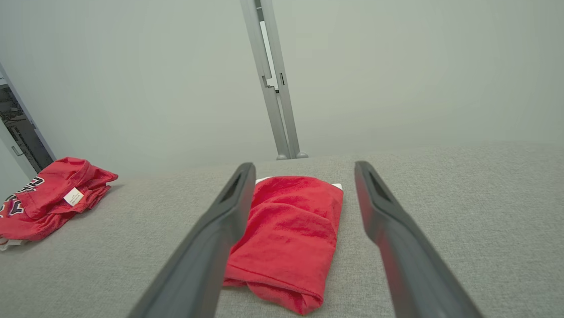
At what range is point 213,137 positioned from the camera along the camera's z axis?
86.1cm

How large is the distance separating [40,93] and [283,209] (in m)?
1.15

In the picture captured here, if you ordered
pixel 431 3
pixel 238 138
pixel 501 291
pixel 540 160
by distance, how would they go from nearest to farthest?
pixel 501 291 < pixel 540 160 < pixel 431 3 < pixel 238 138

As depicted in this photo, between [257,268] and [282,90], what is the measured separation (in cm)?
59.4

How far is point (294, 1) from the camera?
62.4cm

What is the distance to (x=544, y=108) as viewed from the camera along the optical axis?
0.61m

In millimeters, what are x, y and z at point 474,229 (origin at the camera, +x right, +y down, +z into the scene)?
(208, 77, 257)

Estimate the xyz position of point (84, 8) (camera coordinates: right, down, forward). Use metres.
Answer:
(-0.605, -0.458, 0.744)

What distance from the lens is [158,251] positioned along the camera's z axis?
13.13 inches

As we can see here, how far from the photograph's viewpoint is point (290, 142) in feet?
2.68

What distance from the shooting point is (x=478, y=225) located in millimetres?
260

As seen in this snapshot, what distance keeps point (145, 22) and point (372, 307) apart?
2.898 ft

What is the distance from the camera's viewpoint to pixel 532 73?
1.914ft

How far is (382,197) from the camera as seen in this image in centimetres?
9.0

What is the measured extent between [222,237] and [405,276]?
53 millimetres

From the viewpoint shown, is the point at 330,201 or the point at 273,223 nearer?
the point at 273,223

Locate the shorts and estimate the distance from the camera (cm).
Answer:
[291, 231], 25.6 cm

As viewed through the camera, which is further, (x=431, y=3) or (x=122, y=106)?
(x=122, y=106)
